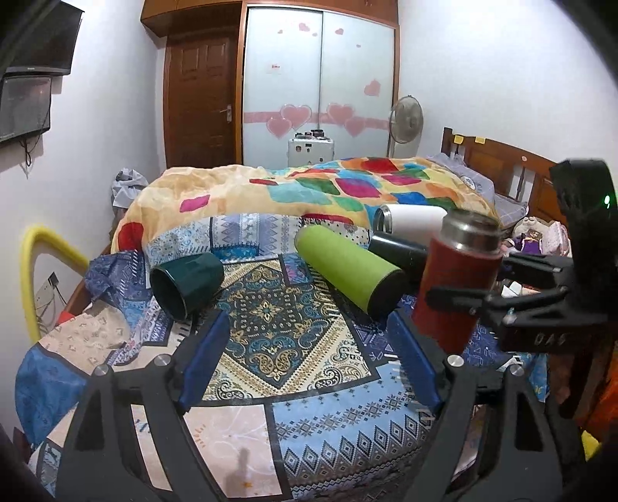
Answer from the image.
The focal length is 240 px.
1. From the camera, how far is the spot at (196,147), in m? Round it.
2.3
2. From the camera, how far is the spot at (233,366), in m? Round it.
0.2
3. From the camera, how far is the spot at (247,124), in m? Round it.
1.8
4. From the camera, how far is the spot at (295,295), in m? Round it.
0.3
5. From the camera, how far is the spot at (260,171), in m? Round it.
1.1
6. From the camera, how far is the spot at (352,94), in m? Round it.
1.9
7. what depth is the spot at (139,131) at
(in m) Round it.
1.6
